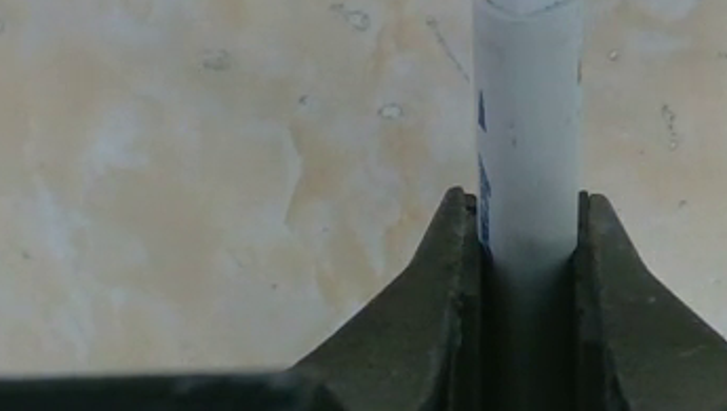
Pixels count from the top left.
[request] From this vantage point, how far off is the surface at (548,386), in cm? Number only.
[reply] 11.7
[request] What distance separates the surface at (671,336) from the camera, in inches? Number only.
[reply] 3.4
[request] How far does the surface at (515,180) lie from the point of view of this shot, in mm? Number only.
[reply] 106
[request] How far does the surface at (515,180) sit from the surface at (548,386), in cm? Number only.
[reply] 2.9
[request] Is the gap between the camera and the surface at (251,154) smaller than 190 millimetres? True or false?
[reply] false
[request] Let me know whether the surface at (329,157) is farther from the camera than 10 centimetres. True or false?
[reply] true
